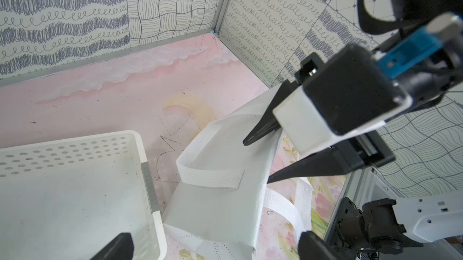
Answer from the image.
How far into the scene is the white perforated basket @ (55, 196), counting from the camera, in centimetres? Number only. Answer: 30.7
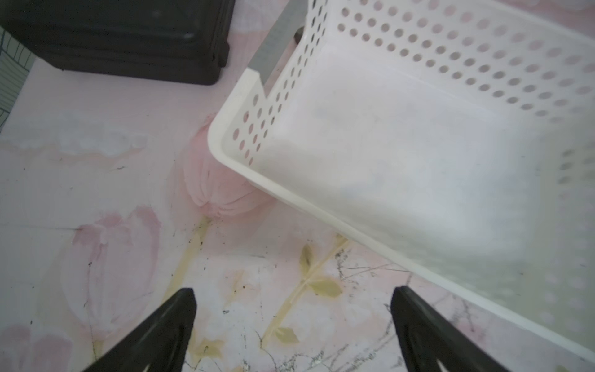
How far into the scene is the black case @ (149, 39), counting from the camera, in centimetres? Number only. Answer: 18.1
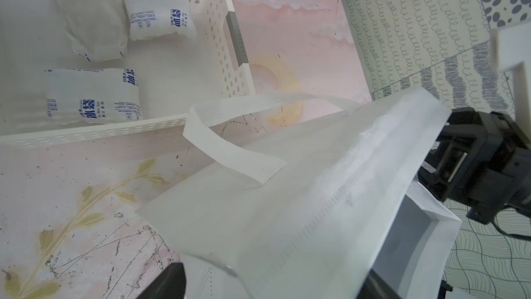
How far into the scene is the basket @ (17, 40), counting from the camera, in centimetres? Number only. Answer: 26.4
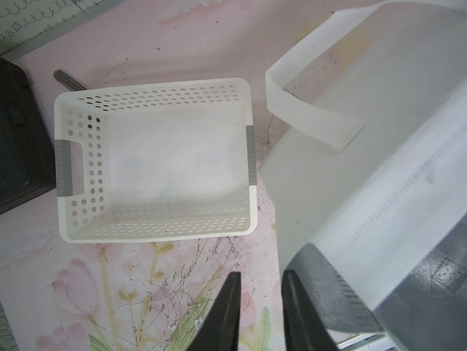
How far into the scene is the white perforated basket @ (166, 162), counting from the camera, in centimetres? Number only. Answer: 36.8
